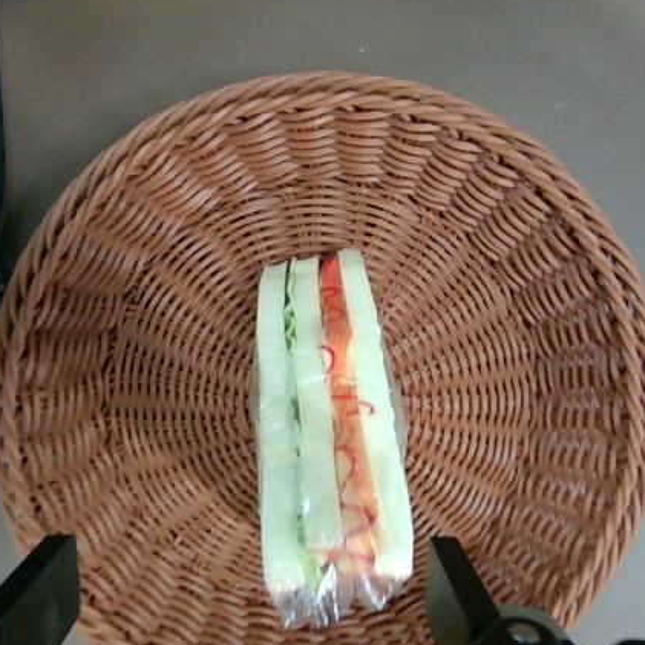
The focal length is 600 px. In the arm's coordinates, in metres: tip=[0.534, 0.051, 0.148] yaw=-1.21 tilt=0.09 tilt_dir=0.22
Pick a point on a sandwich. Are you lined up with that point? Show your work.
Sandwich: pixel (325, 438)
Where the gripper would land: (262, 504)
Offset right in the image ≈ 0.022 m
Offset up in the image ≈ 0.018 m
Image right, in the arm's axes = (cos(yaw), sin(yaw)) = (cos(-1.21), sin(-1.21)) = (0.353, -0.936)
Image up, in the arm's axes = (-sin(yaw), cos(yaw)) = (0.936, 0.353)
Move = offset right * image right + offset up * image up = 0.022 * (0.353, -0.936) + 0.018 * (0.936, 0.353) = (0.025, -0.014) m
Target = tip + move = (0.534, 0.051) + (0.025, -0.014) = (0.559, 0.037) m
Length of the move = sqrt(0.025^2 + (-0.014)^2) = 0.029 m
Lined up (within 0.02 m)? 0.029 >= 0.02, so no
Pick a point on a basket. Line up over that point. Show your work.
Basket: pixel (114, 438)
Where the gripper would land: (262, 504)
Offset right in the image ≈ -0.080 m
Offset up in the image ≈ 0.001 m
Image right, in the arm's axes = (cos(yaw), sin(yaw)) = (cos(-1.21), sin(-1.21)) = (0.353, -0.936)
Image up, in the arm's axes = (-sin(yaw), cos(yaw)) = (0.936, 0.353)
Move = offset right * image right + offset up * image up = -0.080 * (0.353, -0.936) + 0.001 * (0.936, 0.353) = (-0.027, 0.075) m
Target = tip + move = (0.534, 0.051) + (-0.027, 0.075) = (0.507, 0.126) m
Length of the move = sqrt((-0.027)^2 + 0.075^2) = 0.080 m
Lined up already (within 0.02 m)? 0.080 >= 0.02, so no
